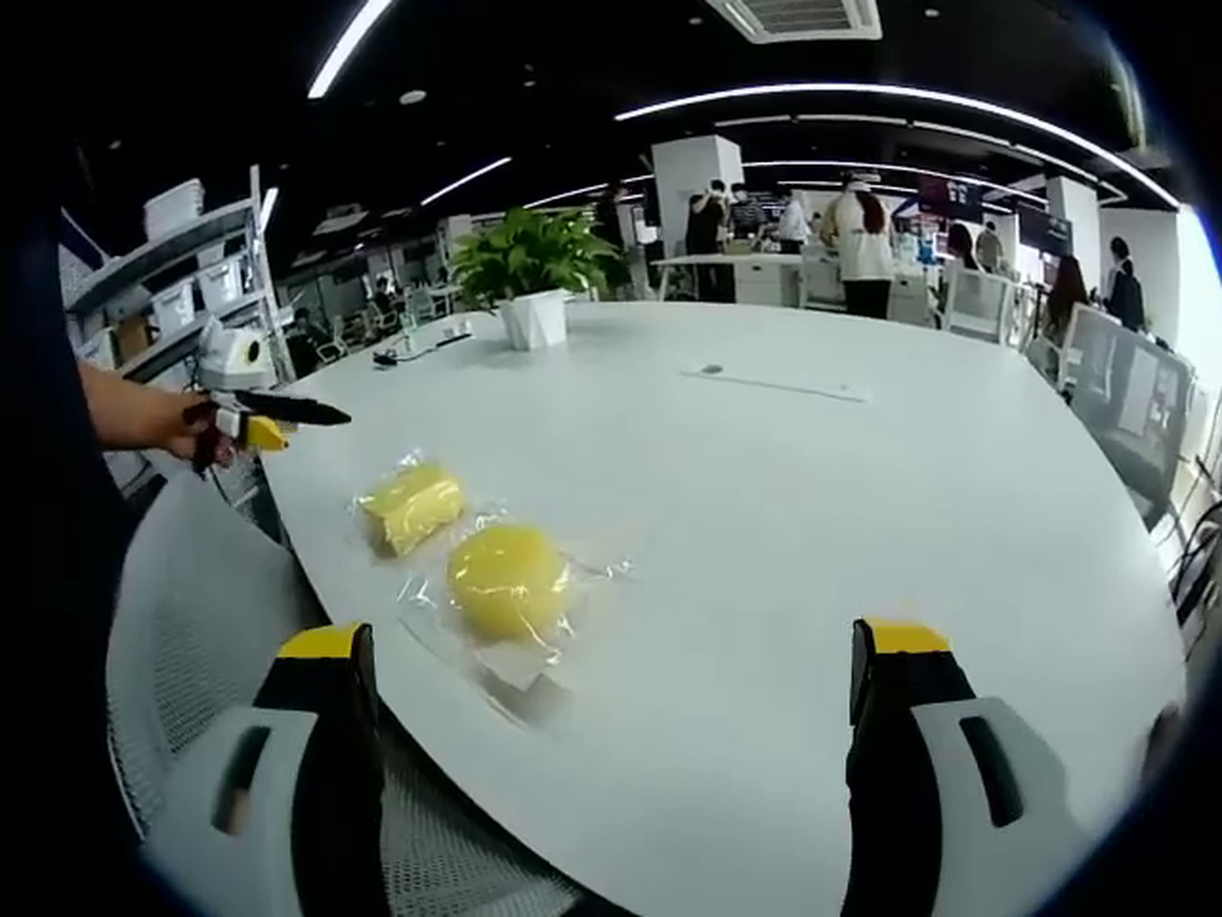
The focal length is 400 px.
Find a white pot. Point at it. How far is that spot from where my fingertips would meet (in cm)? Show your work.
Where the fingertips would meet: at (647, 614), depth: about 12.8 cm
White pot: at (531, 316), depth: about 83.2 cm
Ahead = object depth - fingertip depth = 83.2 - 12.8 = 70.4 cm
Right of the fingertips: about -19.0 cm
Down from the fingertips: about -34.8 cm
Total distance = sqrt(ahead^2 + right^2 + down^2) = sqrt(70.4^2 + (-19.0)^2 + (-34.8)^2) = 80.8 cm
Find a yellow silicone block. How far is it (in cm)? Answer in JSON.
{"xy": [506, 572], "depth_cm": 23.8}
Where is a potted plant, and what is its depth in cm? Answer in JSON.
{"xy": [520, 268], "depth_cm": 75.6}
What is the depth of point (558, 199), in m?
5.422
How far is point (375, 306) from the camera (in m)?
5.116
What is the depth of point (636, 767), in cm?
15.6
